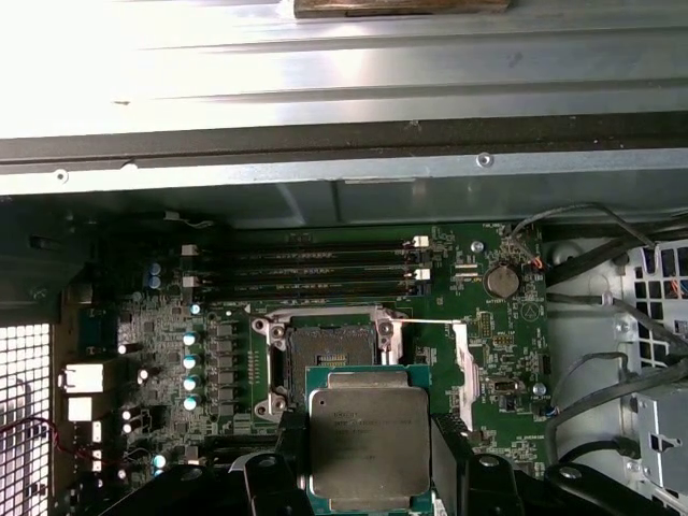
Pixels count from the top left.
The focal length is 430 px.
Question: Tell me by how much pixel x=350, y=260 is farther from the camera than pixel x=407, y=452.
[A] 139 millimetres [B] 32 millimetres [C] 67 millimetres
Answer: [A] 139 millimetres

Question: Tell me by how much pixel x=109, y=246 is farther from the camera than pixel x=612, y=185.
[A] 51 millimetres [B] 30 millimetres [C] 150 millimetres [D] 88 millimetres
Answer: [D] 88 millimetres

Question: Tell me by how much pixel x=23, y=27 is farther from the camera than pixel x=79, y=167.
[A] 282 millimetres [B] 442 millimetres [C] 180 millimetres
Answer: [C] 180 millimetres

